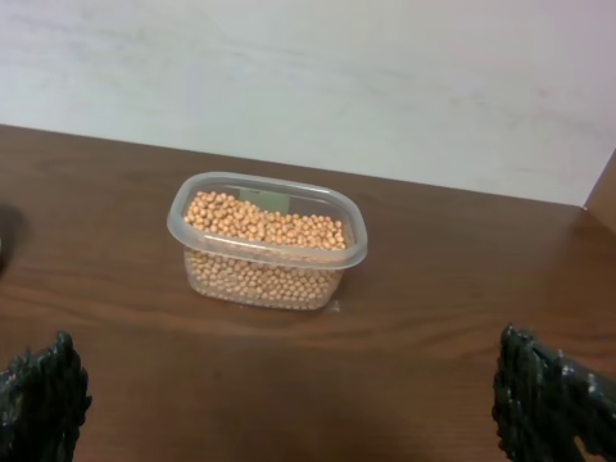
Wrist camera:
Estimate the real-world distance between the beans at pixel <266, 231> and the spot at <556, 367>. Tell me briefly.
28.7 centimetres
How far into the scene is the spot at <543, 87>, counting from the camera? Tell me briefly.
62.6 centimetres or so.
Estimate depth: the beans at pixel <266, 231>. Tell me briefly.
Its depth is about 35.0 centimetres.
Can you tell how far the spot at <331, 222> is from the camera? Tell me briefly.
Its depth is about 39.0 centimetres.
